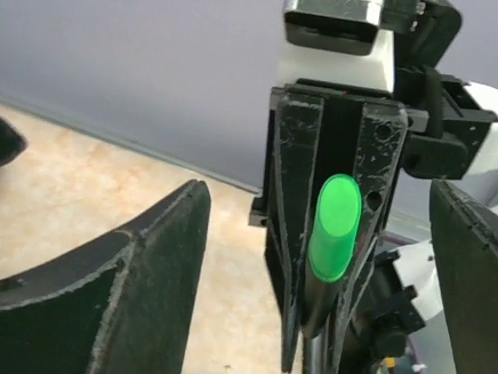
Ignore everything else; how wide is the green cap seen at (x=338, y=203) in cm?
1.5 cm

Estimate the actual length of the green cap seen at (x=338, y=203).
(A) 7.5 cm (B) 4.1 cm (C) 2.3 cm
B

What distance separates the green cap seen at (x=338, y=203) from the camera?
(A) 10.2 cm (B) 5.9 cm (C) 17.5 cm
C

